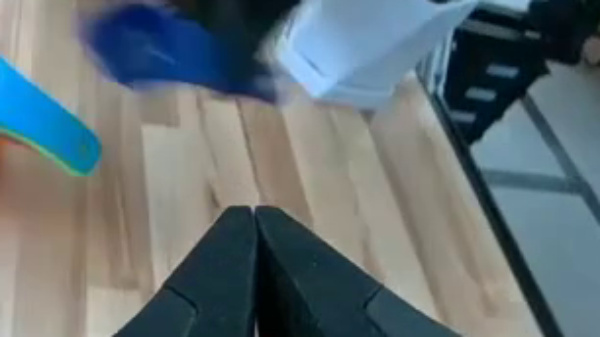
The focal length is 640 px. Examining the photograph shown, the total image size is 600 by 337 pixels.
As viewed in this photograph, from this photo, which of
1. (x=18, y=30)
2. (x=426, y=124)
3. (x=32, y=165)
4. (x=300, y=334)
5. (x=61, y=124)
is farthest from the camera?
(x=426, y=124)

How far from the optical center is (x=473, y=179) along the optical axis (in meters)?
0.64

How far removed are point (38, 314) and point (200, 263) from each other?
32.2cm

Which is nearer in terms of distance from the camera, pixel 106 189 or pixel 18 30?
pixel 106 189

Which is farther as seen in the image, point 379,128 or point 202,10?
point 379,128

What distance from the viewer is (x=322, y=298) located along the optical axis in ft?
0.24

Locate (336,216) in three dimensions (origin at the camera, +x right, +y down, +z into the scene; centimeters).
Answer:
(2.7, 3.8, 52.5)

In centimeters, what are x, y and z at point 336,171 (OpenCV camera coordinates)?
(2.9, 0.2, 55.9)

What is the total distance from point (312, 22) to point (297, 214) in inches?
7.22

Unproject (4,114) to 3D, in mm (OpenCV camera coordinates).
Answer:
(-173, -31, 349)

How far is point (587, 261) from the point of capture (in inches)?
85.00

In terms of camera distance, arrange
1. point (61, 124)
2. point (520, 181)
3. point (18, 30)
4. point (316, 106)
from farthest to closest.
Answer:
point (520, 181) → point (316, 106) → point (18, 30) → point (61, 124)

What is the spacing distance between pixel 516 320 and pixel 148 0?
426 mm

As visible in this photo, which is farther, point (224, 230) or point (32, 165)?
point (32, 165)

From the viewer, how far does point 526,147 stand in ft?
7.97

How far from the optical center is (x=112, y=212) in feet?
1.41

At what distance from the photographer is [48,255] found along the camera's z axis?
0.39 m

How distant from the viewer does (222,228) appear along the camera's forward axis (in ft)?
0.31

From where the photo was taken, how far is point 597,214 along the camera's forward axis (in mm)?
2356

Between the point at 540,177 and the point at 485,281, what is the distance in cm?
191.4

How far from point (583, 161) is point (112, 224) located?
7.928 feet

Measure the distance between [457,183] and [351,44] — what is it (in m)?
0.17

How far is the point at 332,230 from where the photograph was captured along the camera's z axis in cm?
51.3
